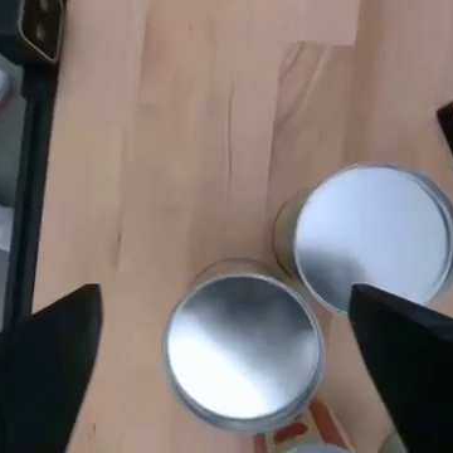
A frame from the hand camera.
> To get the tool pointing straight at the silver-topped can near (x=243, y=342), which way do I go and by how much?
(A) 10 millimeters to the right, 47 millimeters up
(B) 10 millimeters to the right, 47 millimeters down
B
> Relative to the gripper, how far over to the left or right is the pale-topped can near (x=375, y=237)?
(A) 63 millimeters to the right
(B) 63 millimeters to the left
A
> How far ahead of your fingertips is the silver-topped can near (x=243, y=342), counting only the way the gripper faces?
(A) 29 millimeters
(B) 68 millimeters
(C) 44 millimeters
C
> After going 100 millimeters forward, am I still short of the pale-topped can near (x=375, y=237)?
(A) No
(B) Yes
A
